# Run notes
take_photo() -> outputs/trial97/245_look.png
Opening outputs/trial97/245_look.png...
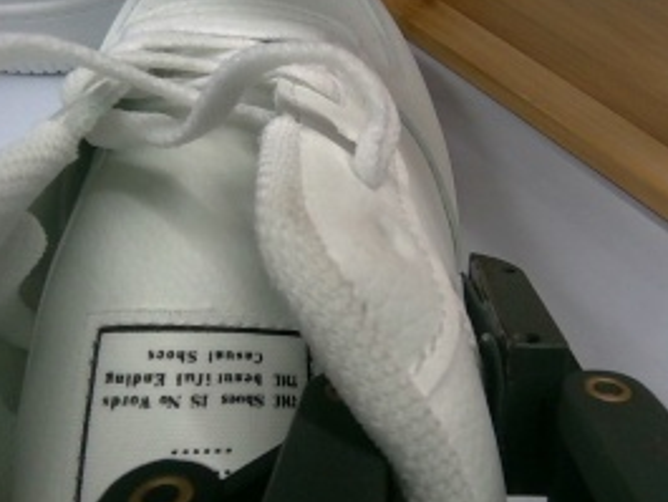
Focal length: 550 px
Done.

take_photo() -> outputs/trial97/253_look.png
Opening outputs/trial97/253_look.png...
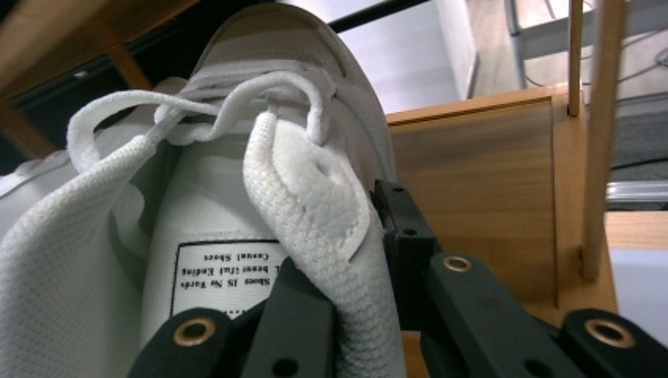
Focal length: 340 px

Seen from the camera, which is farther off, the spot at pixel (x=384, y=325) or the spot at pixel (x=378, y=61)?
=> the spot at pixel (x=378, y=61)
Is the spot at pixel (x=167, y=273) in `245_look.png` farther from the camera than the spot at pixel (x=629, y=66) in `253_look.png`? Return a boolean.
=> false
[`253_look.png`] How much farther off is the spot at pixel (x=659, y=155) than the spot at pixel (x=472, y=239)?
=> 1047 mm
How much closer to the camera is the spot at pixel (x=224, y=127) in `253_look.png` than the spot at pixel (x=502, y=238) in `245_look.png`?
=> 66 mm
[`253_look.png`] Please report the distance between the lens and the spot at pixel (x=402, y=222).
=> 84 mm
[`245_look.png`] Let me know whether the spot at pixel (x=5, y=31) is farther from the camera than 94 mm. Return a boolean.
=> true
